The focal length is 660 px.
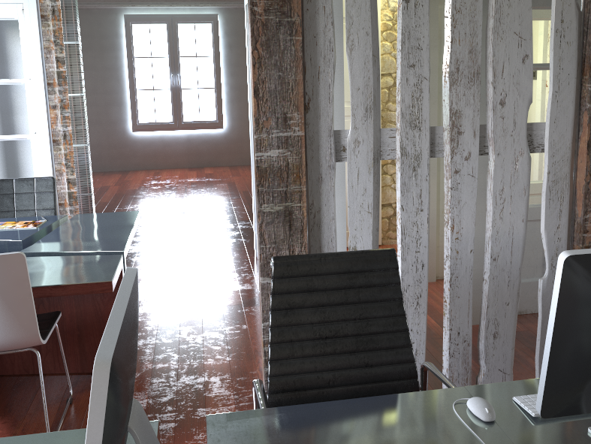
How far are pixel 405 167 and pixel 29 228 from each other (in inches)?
112

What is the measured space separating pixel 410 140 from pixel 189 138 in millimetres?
9820

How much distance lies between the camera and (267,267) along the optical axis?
2.44 metres

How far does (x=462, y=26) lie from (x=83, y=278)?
209 centimetres

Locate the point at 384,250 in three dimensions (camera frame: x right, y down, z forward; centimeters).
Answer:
(29, 9, 220)

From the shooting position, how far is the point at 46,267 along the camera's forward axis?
11.3 ft

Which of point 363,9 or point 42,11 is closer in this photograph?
point 363,9

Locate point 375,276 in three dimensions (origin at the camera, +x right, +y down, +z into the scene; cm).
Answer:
(26, 18, 219)

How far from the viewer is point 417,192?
2.51m

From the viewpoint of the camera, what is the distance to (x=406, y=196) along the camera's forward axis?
8.23ft

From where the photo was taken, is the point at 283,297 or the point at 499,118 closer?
the point at 283,297

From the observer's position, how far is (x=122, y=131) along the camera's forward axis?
11727 millimetres

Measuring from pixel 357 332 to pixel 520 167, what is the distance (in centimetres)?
96

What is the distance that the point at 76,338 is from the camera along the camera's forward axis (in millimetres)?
3707

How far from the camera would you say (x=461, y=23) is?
240 centimetres

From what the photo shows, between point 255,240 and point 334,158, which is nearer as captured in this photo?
point 334,158

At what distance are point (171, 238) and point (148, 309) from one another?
6.93ft

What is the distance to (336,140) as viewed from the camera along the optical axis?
244 cm

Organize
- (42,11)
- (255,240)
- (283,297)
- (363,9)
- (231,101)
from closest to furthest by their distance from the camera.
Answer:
(283,297), (363,9), (42,11), (255,240), (231,101)

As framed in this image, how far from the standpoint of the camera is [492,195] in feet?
8.41

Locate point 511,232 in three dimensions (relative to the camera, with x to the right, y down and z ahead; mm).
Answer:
(853, 42, 2606)

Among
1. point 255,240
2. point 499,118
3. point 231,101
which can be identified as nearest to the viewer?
point 499,118

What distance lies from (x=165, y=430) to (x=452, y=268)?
153 cm
